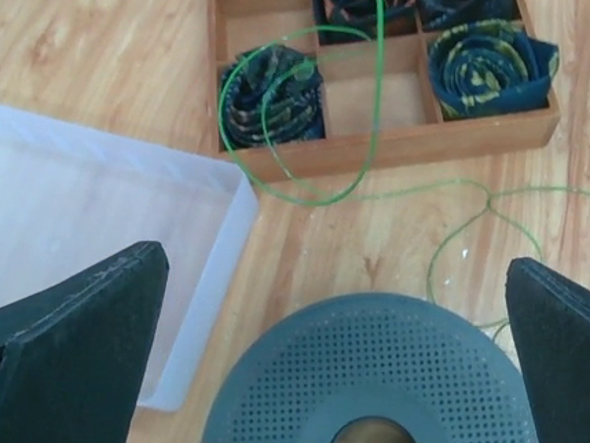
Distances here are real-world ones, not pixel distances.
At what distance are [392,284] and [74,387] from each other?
0.350 m

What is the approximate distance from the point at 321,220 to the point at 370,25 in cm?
15.8

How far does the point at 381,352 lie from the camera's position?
1.170 feet

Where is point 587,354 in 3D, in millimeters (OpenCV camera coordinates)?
(50, 22, 98)

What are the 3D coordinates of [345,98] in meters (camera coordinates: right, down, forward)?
(0.044, -0.105, 0.500)

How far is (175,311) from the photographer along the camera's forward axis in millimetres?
452

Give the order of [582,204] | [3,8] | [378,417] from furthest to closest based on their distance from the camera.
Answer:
[3,8], [582,204], [378,417]

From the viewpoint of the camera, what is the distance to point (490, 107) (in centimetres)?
42.3

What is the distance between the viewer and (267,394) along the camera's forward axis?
35.8 centimetres

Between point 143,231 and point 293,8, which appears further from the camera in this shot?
point 293,8

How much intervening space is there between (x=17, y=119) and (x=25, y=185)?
2.24 inches

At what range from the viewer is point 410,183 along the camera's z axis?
466 mm

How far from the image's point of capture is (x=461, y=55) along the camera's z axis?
1.494 ft

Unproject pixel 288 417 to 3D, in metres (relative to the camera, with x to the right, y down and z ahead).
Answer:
(-0.003, 0.113, 0.351)

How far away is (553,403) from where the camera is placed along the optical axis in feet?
0.373

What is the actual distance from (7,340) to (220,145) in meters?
0.372

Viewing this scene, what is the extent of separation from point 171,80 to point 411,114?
217 mm

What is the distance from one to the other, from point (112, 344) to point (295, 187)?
363 mm

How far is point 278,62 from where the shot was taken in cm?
43.9

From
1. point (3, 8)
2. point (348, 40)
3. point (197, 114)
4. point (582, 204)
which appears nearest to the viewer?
point (582, 204)

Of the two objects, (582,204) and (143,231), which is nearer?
(582,204)

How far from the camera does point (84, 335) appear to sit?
0.109 m
